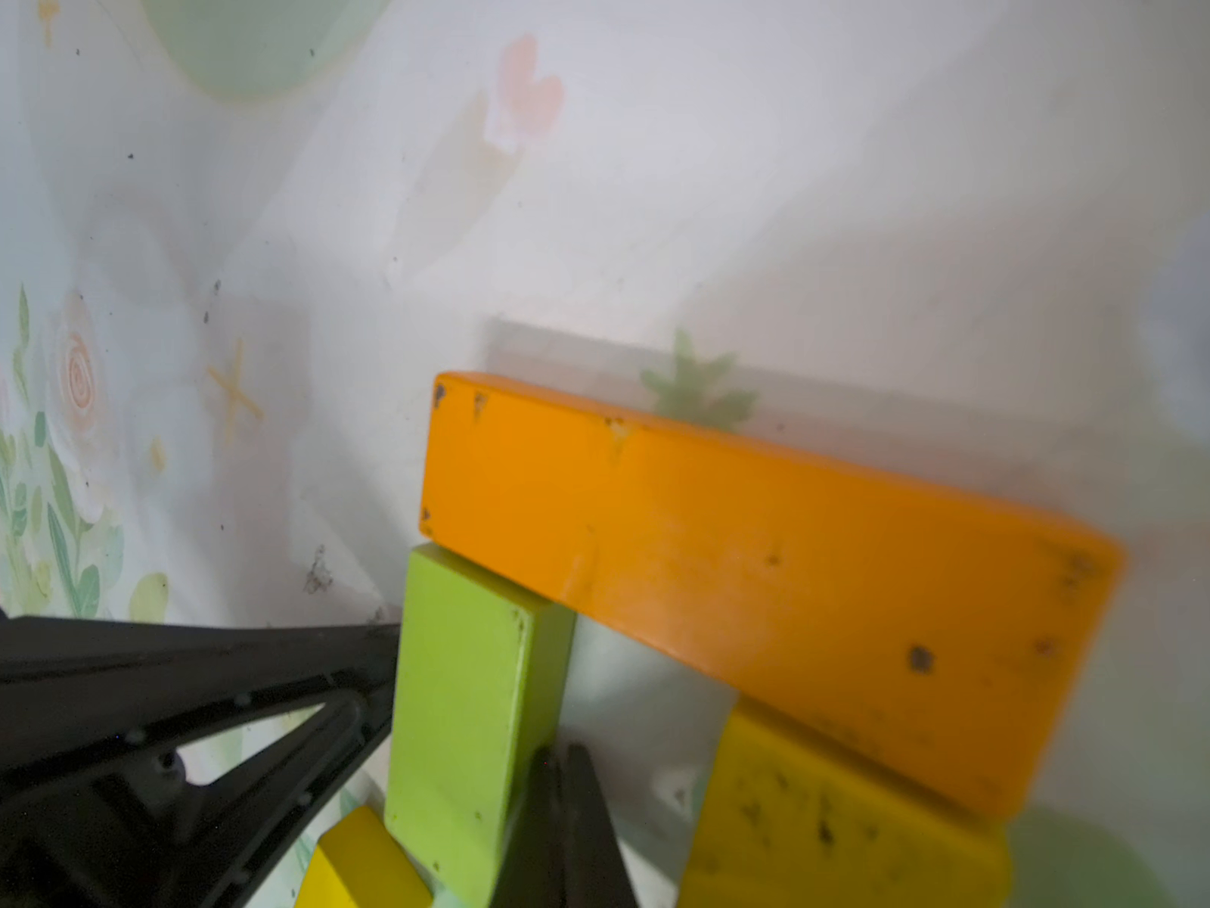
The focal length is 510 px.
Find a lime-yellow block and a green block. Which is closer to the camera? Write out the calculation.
Lime-yellow block: pixel (363, 875), depth ≈ 12.4 cm
Green block: pixel (484, 635), depth ≈ 8.6 cm
Comparison: 8.6 < 12.4
Answer: green block
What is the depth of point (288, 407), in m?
0.137
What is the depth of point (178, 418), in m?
0.175
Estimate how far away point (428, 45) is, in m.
0.096
